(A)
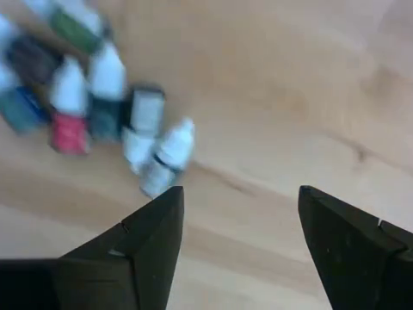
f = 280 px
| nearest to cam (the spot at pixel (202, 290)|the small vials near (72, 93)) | The small vials near (72, 93) |
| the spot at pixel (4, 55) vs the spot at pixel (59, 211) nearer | The spot at pixel (4, 55) |
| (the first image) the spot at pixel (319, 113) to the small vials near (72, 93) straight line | 13.3 centimetres |
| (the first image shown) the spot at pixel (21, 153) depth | 17.4 centimetres |
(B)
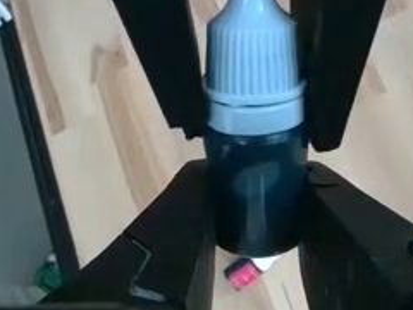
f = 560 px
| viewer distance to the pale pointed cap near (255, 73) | 8.4 centimetres |
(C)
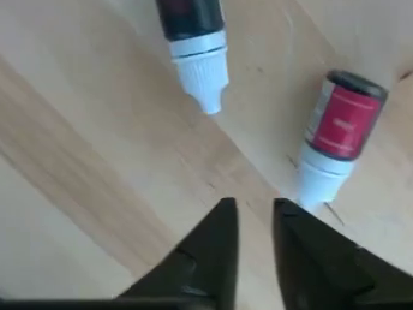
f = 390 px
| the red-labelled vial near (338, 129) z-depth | 11.5 centimetres |
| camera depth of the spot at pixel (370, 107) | 11.2 centimetres |
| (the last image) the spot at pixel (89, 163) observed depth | 15.4 centimetres |
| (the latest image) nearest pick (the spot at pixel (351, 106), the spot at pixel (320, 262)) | The spot at pixel (320, 262) |
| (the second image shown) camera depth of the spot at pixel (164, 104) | 9.0 centimetres |
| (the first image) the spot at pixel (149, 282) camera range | 6.7 centimetres |
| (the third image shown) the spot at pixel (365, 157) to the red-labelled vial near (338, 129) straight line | 2.5 centimetres |
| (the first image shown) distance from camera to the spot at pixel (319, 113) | 15.5 centimetres |
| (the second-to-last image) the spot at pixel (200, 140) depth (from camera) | 43.6 centimetres |
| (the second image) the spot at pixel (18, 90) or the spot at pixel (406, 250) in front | The spot at pixel (406, 250) |
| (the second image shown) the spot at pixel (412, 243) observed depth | 7.5 centimetres |
